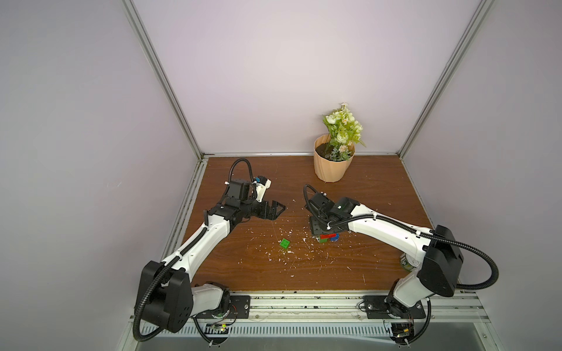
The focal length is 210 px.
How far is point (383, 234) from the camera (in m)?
0.498
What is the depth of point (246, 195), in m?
0.687
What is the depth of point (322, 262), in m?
0.851
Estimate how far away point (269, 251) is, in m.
0.878
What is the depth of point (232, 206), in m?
0.656
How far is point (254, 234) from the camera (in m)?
0.933
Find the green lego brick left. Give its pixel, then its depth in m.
(284, 243), 0.884 m
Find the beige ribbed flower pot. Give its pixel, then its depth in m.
(328, 171), 1.009 m
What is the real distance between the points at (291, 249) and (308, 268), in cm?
10.0
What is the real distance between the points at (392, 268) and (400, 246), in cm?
43.1
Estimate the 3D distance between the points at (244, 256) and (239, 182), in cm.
37.6
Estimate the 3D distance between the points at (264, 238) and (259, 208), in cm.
24.5
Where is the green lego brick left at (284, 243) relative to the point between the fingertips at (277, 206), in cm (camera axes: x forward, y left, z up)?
5.8, -2.8, -16.3
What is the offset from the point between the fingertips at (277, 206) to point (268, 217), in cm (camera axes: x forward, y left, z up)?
-9.4, 2.7, -2.2
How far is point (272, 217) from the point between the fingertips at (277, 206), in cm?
10.4
